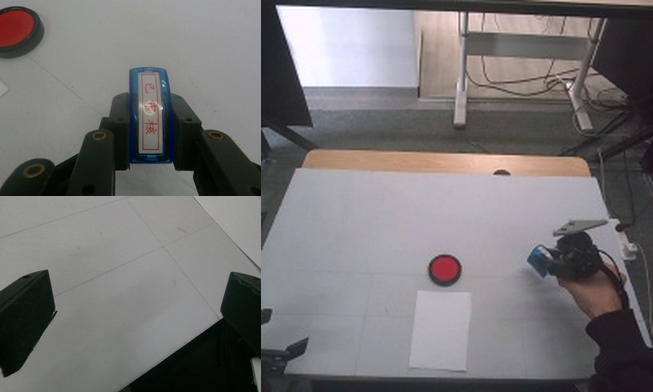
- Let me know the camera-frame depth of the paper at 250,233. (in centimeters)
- 25.8 cm.
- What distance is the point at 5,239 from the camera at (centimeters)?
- 19.3 cm.
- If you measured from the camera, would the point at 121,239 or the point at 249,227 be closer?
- The point at 121,239.
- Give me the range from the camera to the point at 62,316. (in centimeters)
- 17.1 cm.
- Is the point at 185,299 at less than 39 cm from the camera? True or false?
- True.
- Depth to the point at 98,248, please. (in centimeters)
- 20.8 cm.
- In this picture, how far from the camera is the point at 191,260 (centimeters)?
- 22.3 cm.
